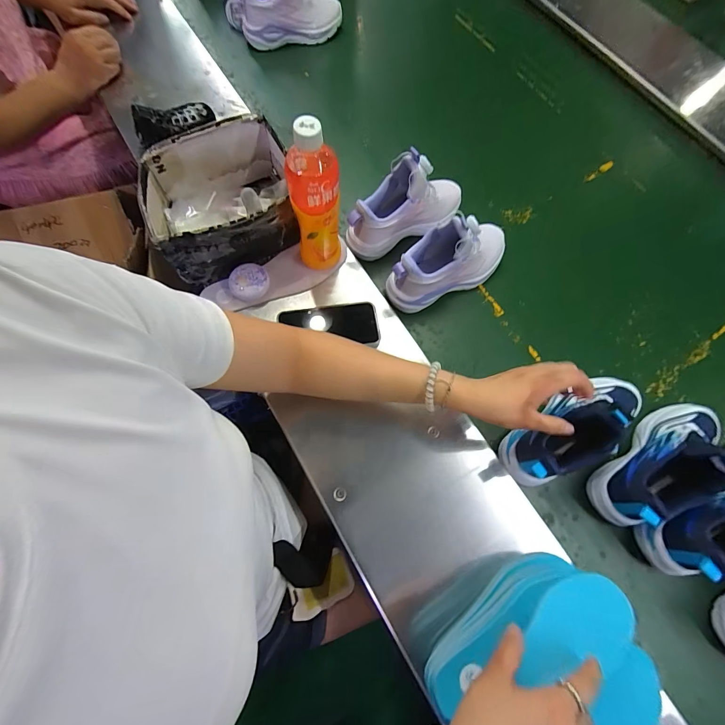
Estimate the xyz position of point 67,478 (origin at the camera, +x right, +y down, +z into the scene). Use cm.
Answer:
(-15.0, 5.8, 17.0)

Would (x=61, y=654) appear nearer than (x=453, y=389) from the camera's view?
Yes

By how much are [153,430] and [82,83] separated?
79.7 centimetres

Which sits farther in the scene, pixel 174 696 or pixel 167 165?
pixel 167 165

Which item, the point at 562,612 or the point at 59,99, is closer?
the point at 562,612

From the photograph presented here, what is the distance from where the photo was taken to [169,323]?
25.0 centimetres

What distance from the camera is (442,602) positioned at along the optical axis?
44.7 cm

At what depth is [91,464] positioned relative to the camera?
181 millimetres

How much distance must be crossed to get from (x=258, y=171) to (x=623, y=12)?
0.964 m

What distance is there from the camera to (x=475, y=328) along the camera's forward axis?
0.568 metres

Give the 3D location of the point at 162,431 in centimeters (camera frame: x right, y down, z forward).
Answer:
(-13.3, 4.6, 22.4)

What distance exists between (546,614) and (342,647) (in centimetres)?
96.9

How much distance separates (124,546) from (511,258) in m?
0.644

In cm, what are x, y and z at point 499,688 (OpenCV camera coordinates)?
(10.8, 25.8, 26.7)

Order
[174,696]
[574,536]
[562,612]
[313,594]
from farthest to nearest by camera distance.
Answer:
[313,594] → [574,536] → [562,612] → [174,696]

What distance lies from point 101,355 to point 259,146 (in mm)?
477

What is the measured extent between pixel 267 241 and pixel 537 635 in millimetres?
576

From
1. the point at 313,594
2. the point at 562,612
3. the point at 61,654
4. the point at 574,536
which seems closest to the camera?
the point at 61,654

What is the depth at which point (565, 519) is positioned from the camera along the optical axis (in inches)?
18.46

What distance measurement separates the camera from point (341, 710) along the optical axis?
914mm

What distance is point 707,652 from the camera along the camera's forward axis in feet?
1.422

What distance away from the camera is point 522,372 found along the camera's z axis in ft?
1.270

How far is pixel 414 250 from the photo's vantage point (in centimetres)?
51.9
